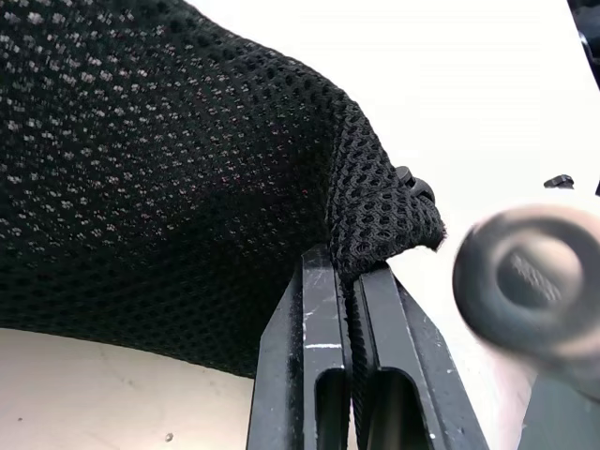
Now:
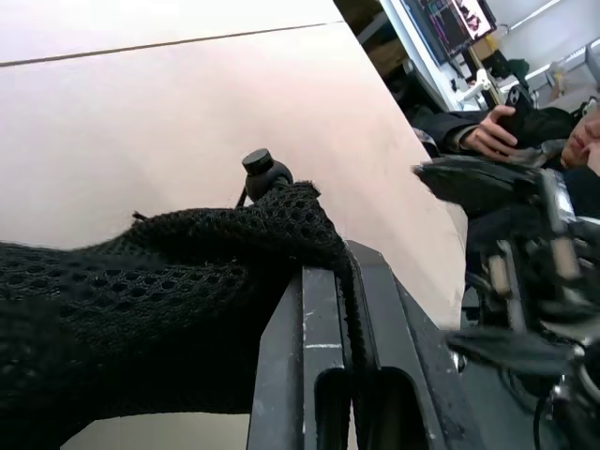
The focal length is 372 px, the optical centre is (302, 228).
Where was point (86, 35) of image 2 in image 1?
out of view
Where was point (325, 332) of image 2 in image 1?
on the gripper
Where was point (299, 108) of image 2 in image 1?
out of view
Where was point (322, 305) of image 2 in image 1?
on the gripper
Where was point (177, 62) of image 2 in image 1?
out of view
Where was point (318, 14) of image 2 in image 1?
out of view
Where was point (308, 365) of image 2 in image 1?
on the gripper
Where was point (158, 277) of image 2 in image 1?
on the gripper
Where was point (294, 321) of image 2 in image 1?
on the gripper
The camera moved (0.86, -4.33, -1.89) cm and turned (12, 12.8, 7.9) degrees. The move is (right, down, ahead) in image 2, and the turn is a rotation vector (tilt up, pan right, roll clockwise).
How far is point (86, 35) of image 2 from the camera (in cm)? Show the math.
In image 1: out of view, so can't triangulate
Estimated depth: about 19.5 cm
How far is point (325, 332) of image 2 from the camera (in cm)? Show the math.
In image 1: it moves with the camera, so can't triangulate
Estimated depth: about 6.1 cm
